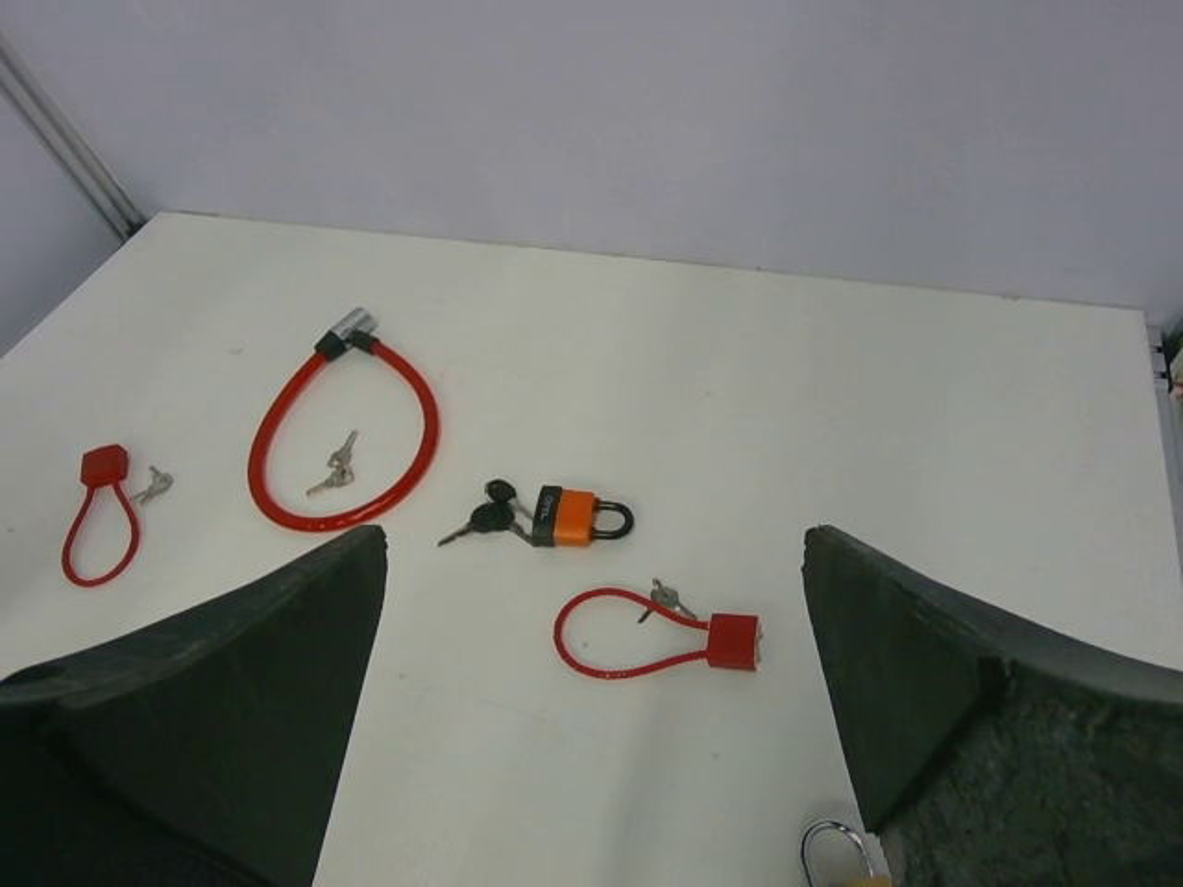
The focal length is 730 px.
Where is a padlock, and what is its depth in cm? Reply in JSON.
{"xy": [564, 516], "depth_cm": 53.4}
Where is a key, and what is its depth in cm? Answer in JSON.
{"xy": [494, 516], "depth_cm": 55.7}
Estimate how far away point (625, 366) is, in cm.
64.8
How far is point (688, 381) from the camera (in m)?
0.626
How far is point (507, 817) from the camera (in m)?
0.434
